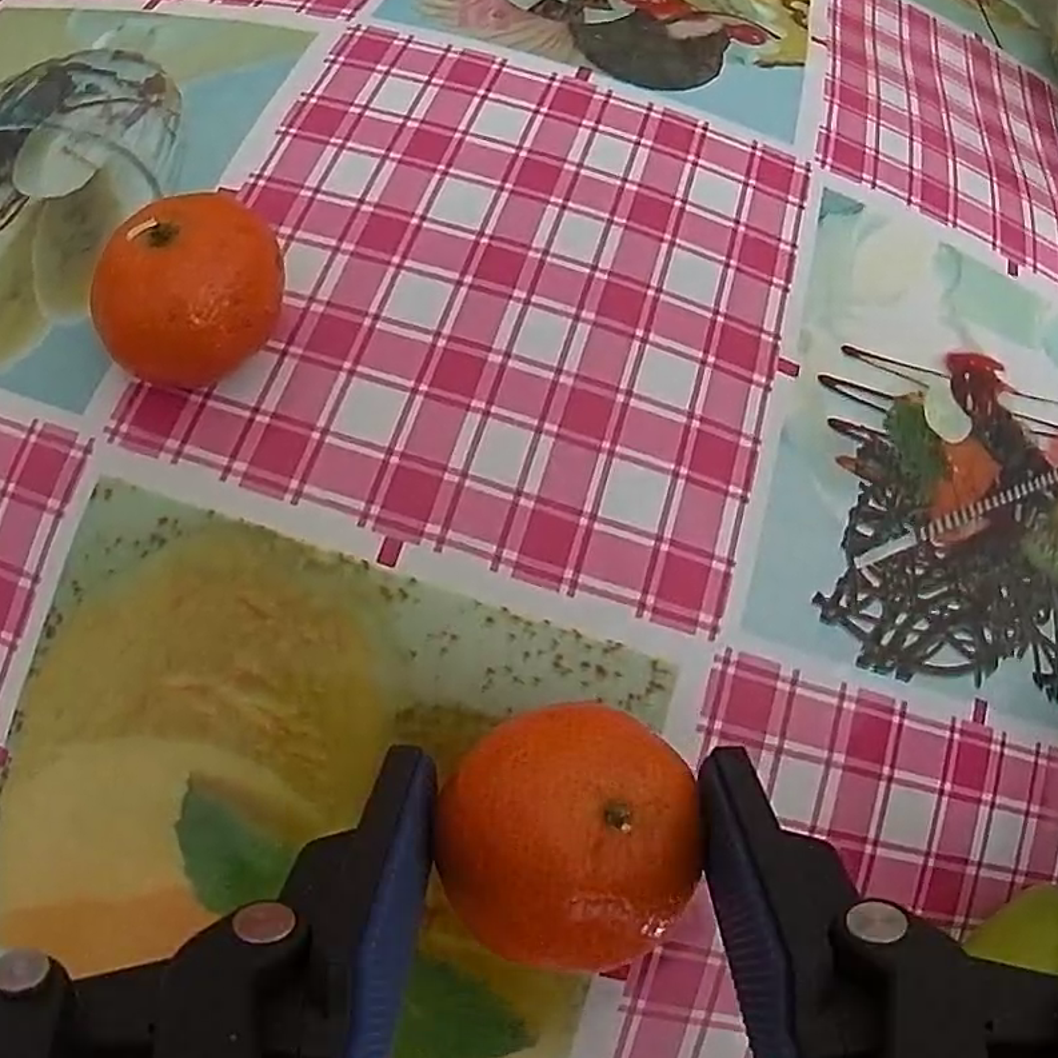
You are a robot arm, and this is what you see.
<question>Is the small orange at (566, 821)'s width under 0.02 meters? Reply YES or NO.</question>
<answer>NO</answer>
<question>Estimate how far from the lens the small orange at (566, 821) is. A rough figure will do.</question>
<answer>10 centimeters</answer>
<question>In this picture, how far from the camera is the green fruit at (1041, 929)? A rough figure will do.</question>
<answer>12 centimeters</answer>
